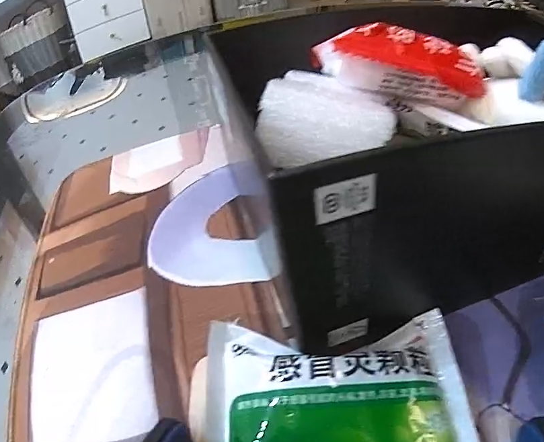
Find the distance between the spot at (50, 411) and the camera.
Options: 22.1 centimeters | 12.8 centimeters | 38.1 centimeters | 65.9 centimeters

12.8 centimeters

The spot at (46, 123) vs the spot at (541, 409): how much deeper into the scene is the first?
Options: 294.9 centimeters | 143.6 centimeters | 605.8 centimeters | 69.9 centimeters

143.6 centimeters

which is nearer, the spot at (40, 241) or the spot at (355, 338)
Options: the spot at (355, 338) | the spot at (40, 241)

the spot at (355, 338)

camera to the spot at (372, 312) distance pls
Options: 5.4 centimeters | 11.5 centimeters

11.5 centimeters

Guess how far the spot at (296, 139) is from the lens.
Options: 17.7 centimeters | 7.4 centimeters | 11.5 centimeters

11.5 centimeters

